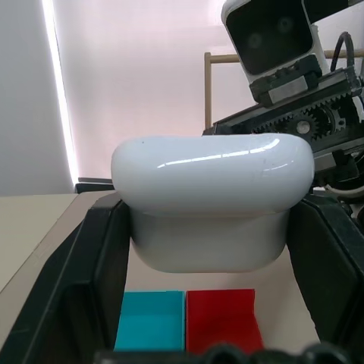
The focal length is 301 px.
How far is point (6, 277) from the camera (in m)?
0.44
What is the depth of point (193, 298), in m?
0.31
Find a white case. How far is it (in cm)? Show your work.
Position in the image: (212, 198)
Edges: (129, 206), (298, 202)
Apparent size = sqrt((298 - 129)^2 + (206 - 202)^2) = 169 px
True size: about 4.5 cm
Depth = focal length * true size / apparent size = 301 * 4.5 / 169 = 8.0 cm
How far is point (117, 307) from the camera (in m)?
0.08
